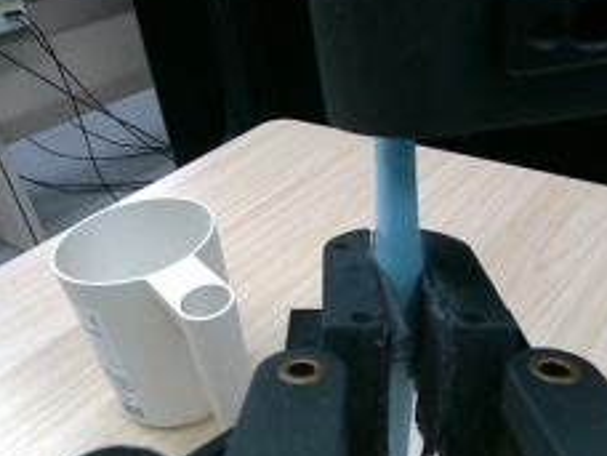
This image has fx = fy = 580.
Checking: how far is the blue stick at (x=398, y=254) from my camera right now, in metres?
The camera is 0.088 m from the blue stick at (x=398, y=254).
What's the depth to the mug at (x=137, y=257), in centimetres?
It's roughly 30.6 cm from the lens.
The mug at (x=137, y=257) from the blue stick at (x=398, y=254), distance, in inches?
Looks like 9.8 in.
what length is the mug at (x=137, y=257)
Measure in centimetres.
Maybe 11.4 cm.
